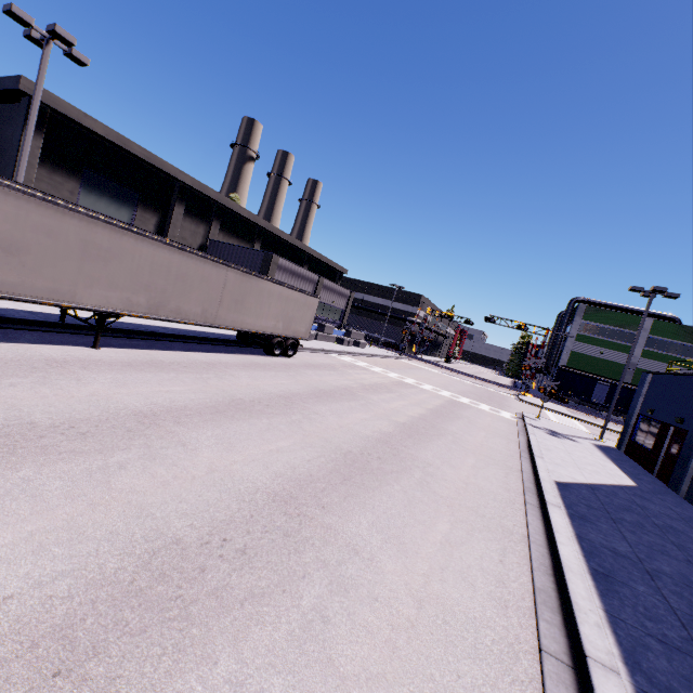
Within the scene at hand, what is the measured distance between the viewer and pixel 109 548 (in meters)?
3.82

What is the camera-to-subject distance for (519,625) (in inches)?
177

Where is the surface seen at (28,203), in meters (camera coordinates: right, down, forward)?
(-7.80, -3.52, 8.51)

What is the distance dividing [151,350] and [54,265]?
4.27m

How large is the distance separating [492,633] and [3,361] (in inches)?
427

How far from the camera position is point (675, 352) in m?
46.8

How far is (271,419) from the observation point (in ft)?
30.6

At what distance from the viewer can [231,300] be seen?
15117 mm

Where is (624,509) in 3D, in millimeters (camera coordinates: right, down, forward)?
(7759, 4552, 9680)

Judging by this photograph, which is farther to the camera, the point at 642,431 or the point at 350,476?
the point at 642,431

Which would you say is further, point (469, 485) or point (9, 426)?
point (469, 485)

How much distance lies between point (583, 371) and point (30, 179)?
59404 millimetres

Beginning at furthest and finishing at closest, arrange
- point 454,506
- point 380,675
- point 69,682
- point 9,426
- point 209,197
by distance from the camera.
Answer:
1. point 209,197
2. point 454,506
3. point 9,426
4. point 380,675
5. point 69,682

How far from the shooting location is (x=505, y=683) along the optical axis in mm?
3600

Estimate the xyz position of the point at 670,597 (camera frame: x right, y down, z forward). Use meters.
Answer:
(5.38, 4.16, 5.75)

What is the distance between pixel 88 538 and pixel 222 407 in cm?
532

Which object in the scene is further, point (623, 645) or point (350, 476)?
point (350, 476)

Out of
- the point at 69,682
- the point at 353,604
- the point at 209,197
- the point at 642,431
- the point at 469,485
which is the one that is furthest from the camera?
the point at 209,197

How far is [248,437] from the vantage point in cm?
774

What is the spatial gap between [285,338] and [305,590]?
16483mm

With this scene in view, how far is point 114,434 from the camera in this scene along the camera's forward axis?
6207mm

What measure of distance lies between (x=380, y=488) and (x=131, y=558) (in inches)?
181

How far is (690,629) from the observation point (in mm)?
5016
